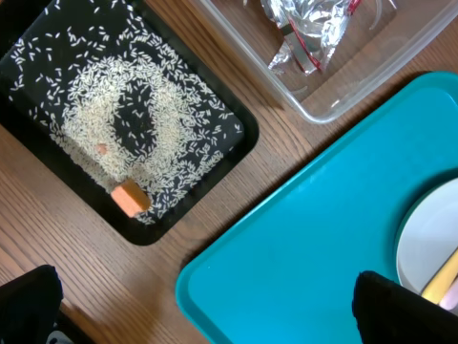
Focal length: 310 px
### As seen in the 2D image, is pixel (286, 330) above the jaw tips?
No.

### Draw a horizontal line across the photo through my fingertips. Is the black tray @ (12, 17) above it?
Yes.

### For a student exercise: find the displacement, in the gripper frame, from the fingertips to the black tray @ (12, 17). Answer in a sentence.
Move 19.6 cm to the left, 7.6 cm up and 27.3 cm forward.

